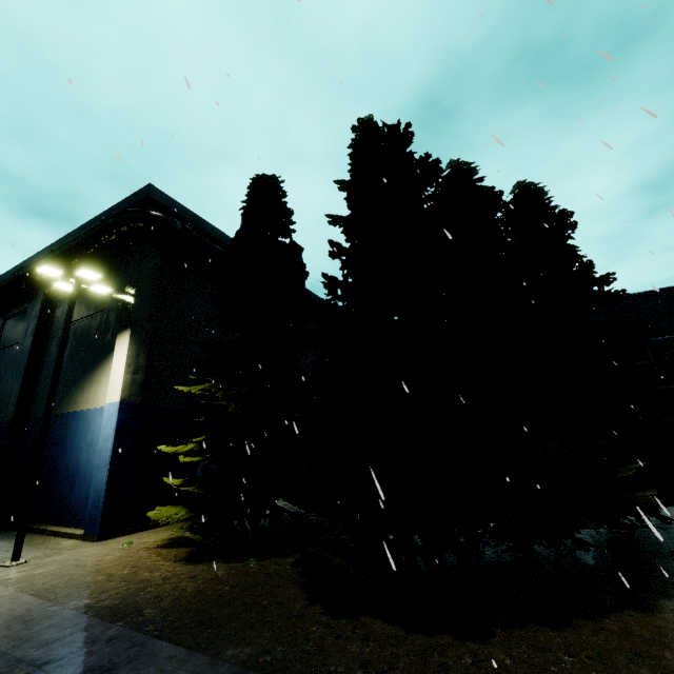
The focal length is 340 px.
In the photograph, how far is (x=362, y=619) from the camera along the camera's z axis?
20.2ft

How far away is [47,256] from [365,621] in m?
23.6

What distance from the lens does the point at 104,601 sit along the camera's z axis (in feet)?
24.2

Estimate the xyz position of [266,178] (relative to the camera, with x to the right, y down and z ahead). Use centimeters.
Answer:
(-357, -808, 1719)

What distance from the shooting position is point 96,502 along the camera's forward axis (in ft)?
43.3

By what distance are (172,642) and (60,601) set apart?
389cm

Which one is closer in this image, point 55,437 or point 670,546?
point 670,546

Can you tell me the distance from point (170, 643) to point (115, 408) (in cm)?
1126

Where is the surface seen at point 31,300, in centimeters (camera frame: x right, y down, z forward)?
(-2101, -249, 2314)

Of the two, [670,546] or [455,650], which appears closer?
[455,650]

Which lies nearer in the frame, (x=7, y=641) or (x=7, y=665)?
(x=7, y=665)

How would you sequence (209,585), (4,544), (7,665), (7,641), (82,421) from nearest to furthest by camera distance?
(7,665) < (7,641) < (209,585) < (4,544) < (82,421)

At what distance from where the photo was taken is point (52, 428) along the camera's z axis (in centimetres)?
1734

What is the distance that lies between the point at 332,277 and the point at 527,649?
967cm

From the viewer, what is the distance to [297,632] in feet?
19.1

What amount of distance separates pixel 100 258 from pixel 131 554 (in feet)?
53.1

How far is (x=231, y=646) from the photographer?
5496mm

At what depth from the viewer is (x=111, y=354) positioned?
1639 centimetres

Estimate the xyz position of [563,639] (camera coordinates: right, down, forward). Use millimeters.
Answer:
(3557, 4745, 5281)

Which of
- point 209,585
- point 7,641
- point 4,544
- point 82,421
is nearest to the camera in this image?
point 7,641

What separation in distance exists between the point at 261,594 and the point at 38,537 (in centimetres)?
1279

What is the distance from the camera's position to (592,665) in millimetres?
4668

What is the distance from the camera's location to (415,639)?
545 cm
